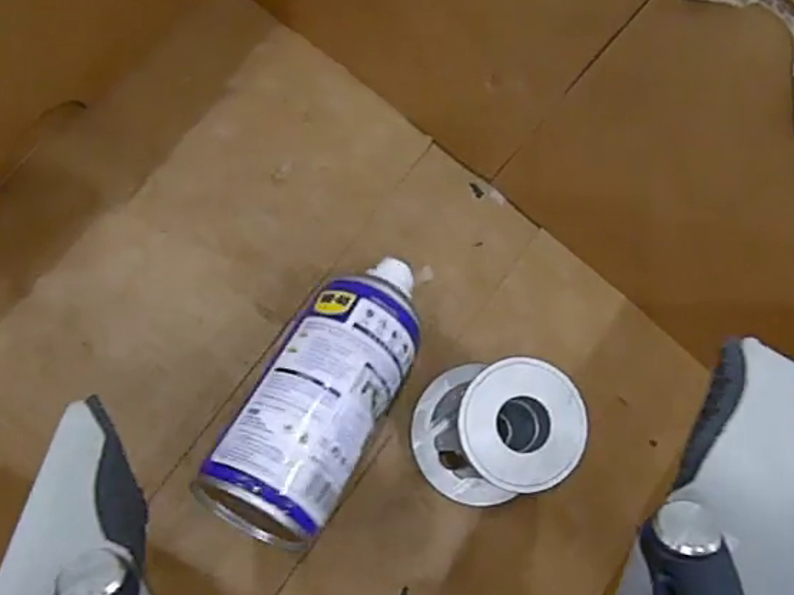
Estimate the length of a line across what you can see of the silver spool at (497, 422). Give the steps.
Physical span ≈ 4.5 cm
Edge pixels: (489, 365), (509, 499)
Span in pixels = √((509 - 489)² + (499 - 365)²) = 135 px
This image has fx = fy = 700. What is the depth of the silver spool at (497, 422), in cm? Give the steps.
Distance = focal length × physical span / span in pixels = 700 × 4.5 / 135 = 23.3 cm
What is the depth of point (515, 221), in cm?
31.4
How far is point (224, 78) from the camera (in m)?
0.287
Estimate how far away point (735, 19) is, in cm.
17.7
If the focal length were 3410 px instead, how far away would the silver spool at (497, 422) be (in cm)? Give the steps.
Distance = focal length × physical span / span in pixels = 3410 × 4.5 / 135 = 113.7 cm
